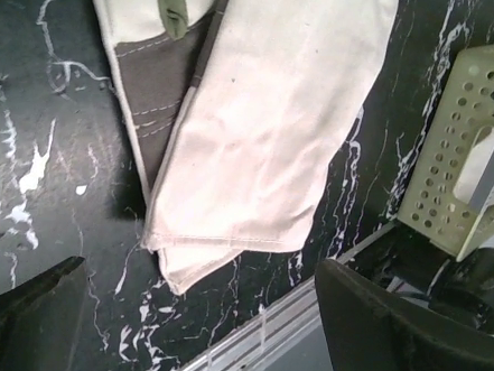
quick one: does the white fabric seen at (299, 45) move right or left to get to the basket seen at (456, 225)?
right
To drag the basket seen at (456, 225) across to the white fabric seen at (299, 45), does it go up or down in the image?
up
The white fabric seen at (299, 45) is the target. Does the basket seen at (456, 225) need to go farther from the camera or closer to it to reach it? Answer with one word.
closer
